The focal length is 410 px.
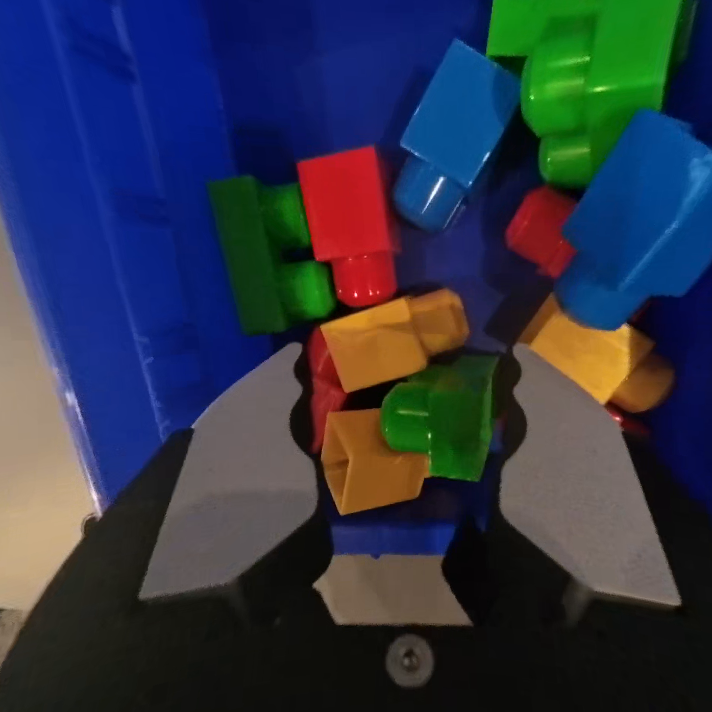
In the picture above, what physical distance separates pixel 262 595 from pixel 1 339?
0.919ft

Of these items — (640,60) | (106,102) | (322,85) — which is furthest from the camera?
(322,85)

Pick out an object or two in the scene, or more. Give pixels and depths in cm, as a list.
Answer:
- blue block [457, 123]: 14.7 cm
- blue bin [128, 150]: 15.4 cm
- red block [348, 213]: 16.5 cm
- big green block [589, 59]: 10.8 cm
- small green block [446, 420]: 14.2 cm
- yellow block [372, 462]: 16.4 cm

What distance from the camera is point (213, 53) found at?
0.199m

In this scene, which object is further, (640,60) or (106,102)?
(106,102)

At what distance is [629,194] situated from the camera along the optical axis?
10.4 cm

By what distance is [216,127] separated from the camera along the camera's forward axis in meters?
0.197

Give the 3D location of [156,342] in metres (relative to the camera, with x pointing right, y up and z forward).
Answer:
(-0.068, 0.004, 0.156)

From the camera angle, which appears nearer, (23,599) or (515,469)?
(515,469)

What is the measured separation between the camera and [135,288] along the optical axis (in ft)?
0.493

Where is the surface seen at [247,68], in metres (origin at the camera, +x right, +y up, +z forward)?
(-0.045, 0.127, 0.197)

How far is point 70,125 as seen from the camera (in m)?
0.137

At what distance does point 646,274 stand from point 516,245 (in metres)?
0.059

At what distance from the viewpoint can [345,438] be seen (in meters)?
0.167

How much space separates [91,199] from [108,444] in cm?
7.5

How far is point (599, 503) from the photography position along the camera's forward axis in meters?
0.068

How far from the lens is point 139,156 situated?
0.157 metres

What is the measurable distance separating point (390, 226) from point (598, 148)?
0.078 m
